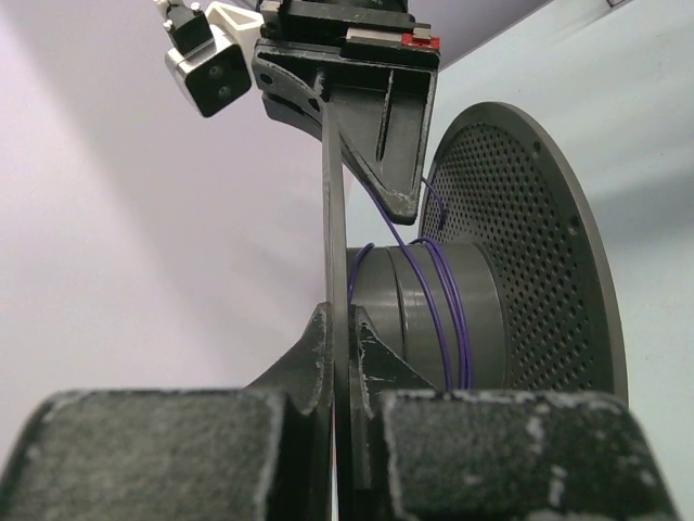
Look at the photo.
Give me the range from the camera to the point at (274,104). In centimetres, please.
Roughly 26.0 centimeters.
In terms of depth, which comes first from the camera: the point at (228,312) or the point at (490,241)?
The point at (490,241).
Give an estimate of the distance between the point at (311,113) and the point at (490,241). In centimetres, please.
Roughly 12.9 centimeters.
How far back from the lens is the point at (311,113), in centimetres?
Roughly 24.2 centimeters.
Tell me the distance between the camera and the point at (75,258). In centimetres, please.
Roughly 54.4 centimeters.
What's the distance from my viewpoint to the point at (615,234), in centimetres?
Roughly 41.0 centimeters.
how far away is the point at (322,49) from the camera in this shot
In centimetres, please.
Roughly 22.9 centimeters.
